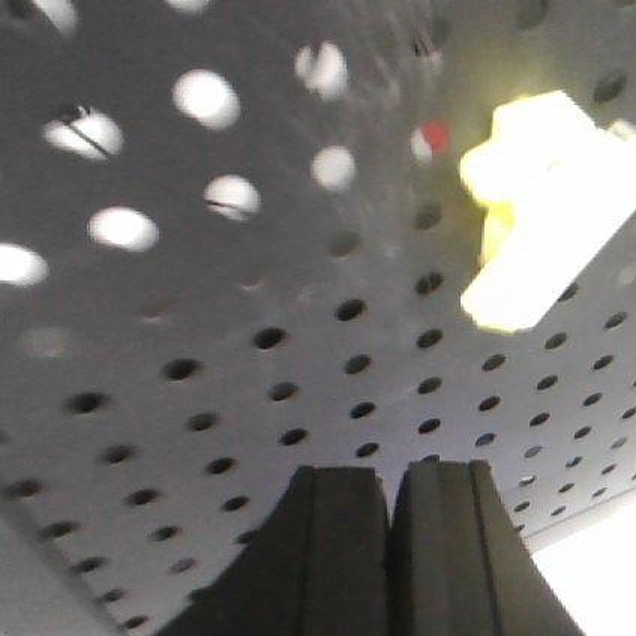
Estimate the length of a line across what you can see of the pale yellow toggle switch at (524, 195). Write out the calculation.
Real span ≈ 3.2 cm
Edge pixels: (471, 149), (593, 256)
Span in the image = √((593 − 471)² + (256 − 149)²) = 162 px
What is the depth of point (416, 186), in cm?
13.6
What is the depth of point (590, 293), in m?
0.180
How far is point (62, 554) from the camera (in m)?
0.165
